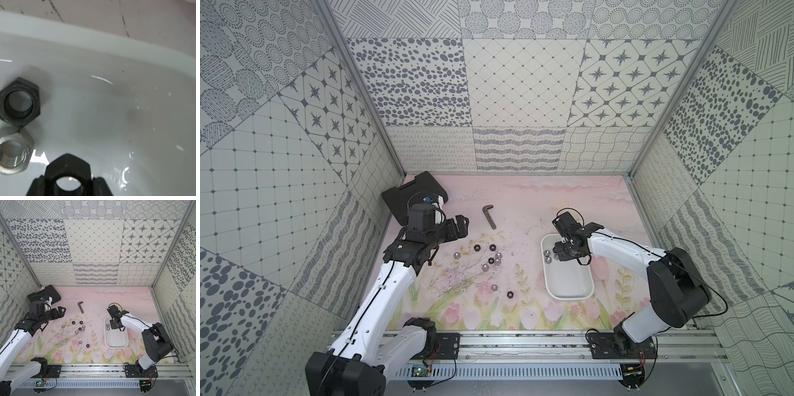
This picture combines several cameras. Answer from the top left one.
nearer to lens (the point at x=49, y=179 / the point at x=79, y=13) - the point at x=49, y=179
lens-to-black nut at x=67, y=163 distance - 9.9 cm
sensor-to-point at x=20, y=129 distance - 11.6 cm
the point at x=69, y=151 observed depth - 13.3 cm
